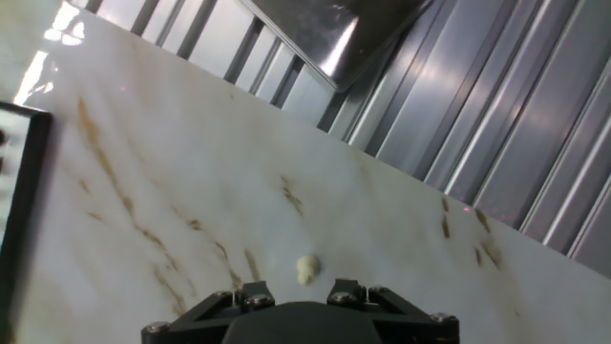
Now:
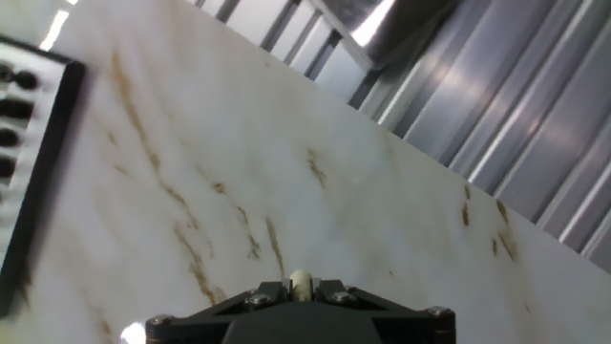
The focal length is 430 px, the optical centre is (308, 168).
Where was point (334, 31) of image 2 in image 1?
[296, 56]
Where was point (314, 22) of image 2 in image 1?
[275, 50]
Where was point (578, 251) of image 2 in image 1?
[564, 253]
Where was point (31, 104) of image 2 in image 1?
[1, 159]
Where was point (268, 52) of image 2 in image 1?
[233, 84]
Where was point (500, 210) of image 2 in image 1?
[480, 220]
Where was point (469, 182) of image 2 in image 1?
[445, 195]
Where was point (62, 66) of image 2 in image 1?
[28, 118]
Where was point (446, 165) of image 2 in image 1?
[421, 179]
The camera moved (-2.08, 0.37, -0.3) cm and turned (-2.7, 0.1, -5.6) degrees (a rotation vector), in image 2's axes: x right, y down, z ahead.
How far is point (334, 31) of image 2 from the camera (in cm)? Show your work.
Same point in image 1: (296, 56)
Lens distortion: small
Without the rotation = (296, 56) rotated by (2.7, -0.1, 5.6) degrees = (307, 33)
Parallax in x = 307 - 334 = -27 px
Pixels from centre = 307 - 308 = -1 px
Depth = (focal length * move right - pixels from centre * move ahead) / parallax = (430 * (-2.08) - (-1) * (-0.3)) / (-27) = (-894.4 - 0.3) / (-27) = -894.7 / (-27) = 33.1 cm
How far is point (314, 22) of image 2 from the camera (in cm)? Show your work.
Same point in image 1: (275, 50)
Lens distortion: small
Without the rotation = (275, 50) rotated by (2.7, -0.1, 5.6) degrees = (287, 25)
Parallax in x = 287 - 314 = -27 px
Pixels from centre = 287 - 308 = -21 px
Depth = (focal length * move right - pixels from centre * move ahead) / parallax = (430 * (-2.08) - (-21) * (-0.3)) / (-27) = (-894.4 - 6.3) / (-27) = -900.7 / (-27) = 33.4 cm
